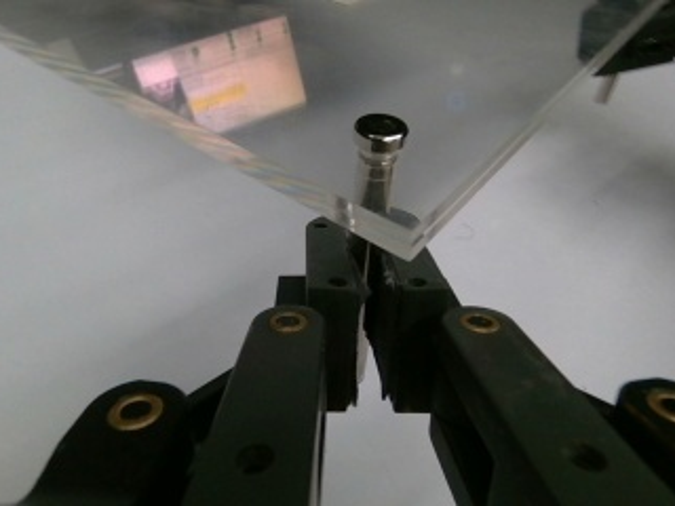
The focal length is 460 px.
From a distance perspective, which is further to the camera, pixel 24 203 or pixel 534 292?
pixel 534 292

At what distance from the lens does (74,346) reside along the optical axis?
0.135 meters

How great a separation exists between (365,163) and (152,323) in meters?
0.098

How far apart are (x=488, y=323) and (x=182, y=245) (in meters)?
0.123

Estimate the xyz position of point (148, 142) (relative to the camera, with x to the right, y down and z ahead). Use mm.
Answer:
(-79, -46, 190)

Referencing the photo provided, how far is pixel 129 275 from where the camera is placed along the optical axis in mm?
154

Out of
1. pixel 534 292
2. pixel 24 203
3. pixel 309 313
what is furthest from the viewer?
pixel 534 292

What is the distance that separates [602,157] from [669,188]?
0.155 feet

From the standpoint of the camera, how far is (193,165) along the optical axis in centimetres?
18.9

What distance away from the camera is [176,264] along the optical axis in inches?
6.34

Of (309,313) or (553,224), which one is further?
(553,224)

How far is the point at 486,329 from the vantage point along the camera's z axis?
0.239 feet

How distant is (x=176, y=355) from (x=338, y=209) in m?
0.085

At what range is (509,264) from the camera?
0.209 m

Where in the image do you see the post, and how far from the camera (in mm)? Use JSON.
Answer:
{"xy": [380, 159], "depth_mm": 84}

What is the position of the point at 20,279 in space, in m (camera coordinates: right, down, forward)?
(-0.101, 0.008, 0.142)

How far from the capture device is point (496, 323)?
0.245ft

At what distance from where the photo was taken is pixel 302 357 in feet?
0.212
